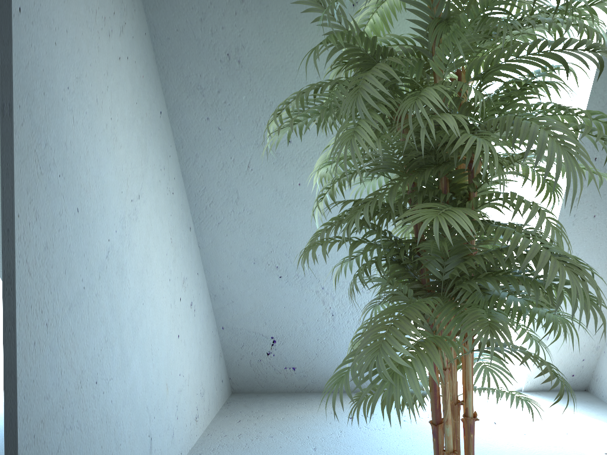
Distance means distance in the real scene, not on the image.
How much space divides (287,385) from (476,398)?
1155mm

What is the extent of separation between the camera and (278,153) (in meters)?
2.39

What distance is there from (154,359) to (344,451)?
0.99 metres

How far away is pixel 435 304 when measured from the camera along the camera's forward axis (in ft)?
4.54

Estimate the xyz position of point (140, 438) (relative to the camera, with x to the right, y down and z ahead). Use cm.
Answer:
(-59, 76, 189)

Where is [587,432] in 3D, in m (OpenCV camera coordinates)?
(1.38, 1.00, 2.56)

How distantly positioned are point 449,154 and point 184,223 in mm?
1505

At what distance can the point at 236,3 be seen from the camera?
2.03 metres

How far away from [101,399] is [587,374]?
282 centimetres

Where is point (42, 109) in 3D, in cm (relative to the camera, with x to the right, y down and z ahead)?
(-66, -30, 133)

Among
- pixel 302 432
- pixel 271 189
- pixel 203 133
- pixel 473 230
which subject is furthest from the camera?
pixel 302 432

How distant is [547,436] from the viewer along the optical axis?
8.30 ft

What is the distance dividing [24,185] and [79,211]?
0.88 ft

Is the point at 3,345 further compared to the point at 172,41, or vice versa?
the point at 172,41

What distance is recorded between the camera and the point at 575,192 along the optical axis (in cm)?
101

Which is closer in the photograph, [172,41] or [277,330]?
[172,41]

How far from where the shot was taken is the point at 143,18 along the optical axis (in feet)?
6.70

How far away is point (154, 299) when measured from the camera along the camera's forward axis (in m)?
2.07

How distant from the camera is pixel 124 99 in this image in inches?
72.4

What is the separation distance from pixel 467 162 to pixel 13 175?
1.07 metres

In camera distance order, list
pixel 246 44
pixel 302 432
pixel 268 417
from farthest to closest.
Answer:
pixel 268 417 > pixel 302 432 > pixel 246 44

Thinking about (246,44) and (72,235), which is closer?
(72,235)

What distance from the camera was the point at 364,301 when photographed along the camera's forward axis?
9.49 ft
